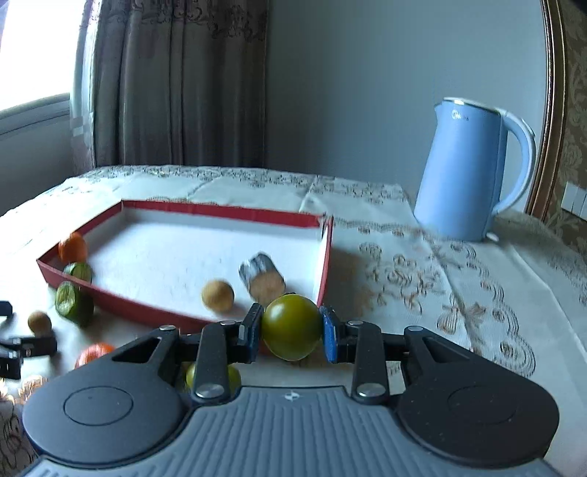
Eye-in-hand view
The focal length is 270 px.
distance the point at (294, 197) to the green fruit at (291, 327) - 40.1 cm
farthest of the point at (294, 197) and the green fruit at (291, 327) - the point at (294, 197)
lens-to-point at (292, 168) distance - 131.3 cm
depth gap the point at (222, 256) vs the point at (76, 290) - 12.7 cm
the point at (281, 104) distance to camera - 120.3 cm
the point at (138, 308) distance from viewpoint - 18.9 cm
